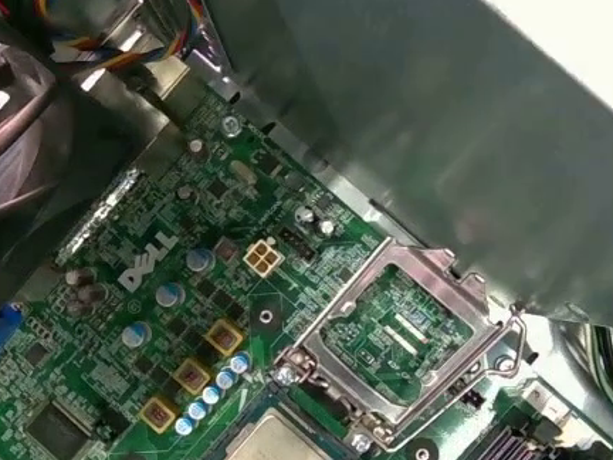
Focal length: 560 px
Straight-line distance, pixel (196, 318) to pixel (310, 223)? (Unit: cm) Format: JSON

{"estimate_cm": 5.4}

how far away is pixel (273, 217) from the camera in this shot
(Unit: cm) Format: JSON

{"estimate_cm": 20.7}

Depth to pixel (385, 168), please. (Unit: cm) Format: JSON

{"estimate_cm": 16.2}

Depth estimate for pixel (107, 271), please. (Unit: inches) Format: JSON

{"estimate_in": 8.1}

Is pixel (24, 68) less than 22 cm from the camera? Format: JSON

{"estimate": true}

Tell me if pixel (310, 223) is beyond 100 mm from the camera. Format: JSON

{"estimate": true}

